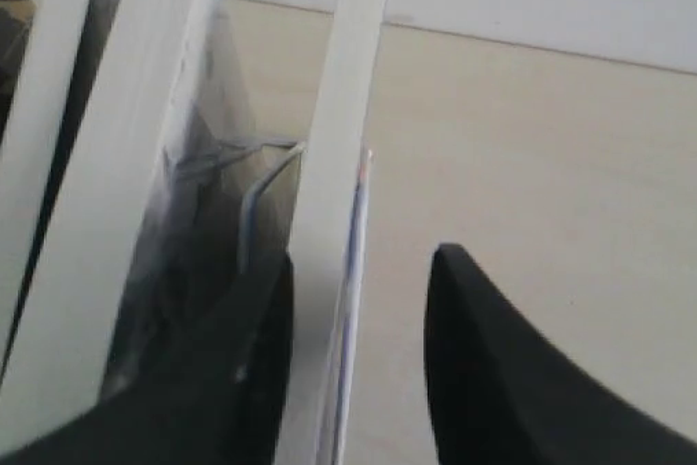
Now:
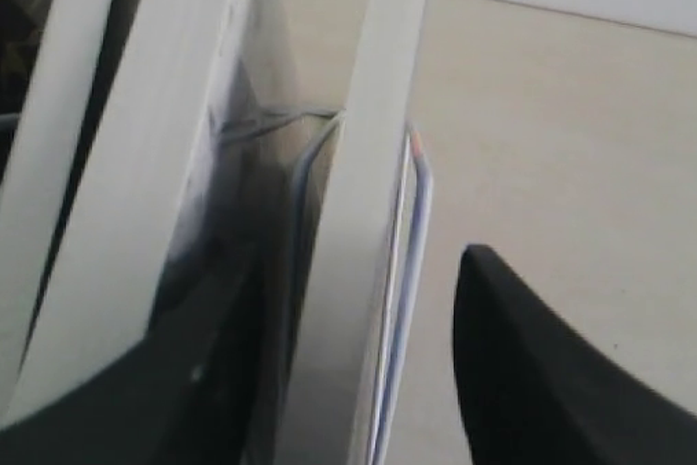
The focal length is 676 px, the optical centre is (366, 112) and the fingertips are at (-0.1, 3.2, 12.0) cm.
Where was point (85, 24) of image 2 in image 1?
[53, 78]
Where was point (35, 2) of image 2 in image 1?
[6, 54]
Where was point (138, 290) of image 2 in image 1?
[102, 314]
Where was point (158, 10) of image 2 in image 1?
[117, 66]
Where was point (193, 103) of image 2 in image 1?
[149, 146]
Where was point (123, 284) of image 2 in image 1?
[88, 309]
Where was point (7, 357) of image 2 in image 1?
out of view
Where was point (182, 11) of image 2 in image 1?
[137, 67]
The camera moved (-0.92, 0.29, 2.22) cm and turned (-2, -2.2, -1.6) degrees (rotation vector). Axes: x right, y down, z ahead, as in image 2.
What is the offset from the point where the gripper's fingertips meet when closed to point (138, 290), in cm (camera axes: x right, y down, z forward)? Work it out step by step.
In image 1: (102, 314)
Lens distortion: small, but there's too little parallax to triangulate reliably
Estimated depth: about 10.2 cm
Right of the camera = (x - centre x) * depth / focal length = (138 - 366) * 10.2 / 676 = -3.4 cm
Down from the camera = (y - centre y) * depth / focal length = (290 - 112) * 10.2 / 676 = 2.7 cm
From the fingertips = (right, down, depth) - fingertips = (-3.4, 2.7, 10.2) - (-0.1, 3.2, 12.0) = (-3.3, -0.5, -1.8) cm
Between the fingers? maybe
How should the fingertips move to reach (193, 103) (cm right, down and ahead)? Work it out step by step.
In image 1: (149, 146)
Lens distortion: small
Without the rotation = (149, 146) rotated by (2, 2.2, 1.6) degrees = (177, 116)
Parallax in x = 177 - 193 = -16 px
Pixels from centre = 177 - 366 = -189 px
Depth = (focal length * move right - pixels from centre * move ahead) / parallax = (676 * (-0.92) - (-189) * 2.22) / (-16) = (-621.92 - (-419.58)) / (-16) = -202.34 / (-16) = 12.6 cm
Right of the camera = (x - centre x) * depth / focal length = (193 - 366) * 12.6 / 676 = -3.2 cm
Down from the camera = (y - centre y) * depth / focal length = (103 - 112) * 12.6 / 676 = -0.2 cm
From the fingertips = (right, down, depth) - fingertips = (-3.2, -0.2, 12.6) - (-0.1, 3.2, 12.0) = (-3.1, -3.4, 0.6) cm
Between the fingers? no
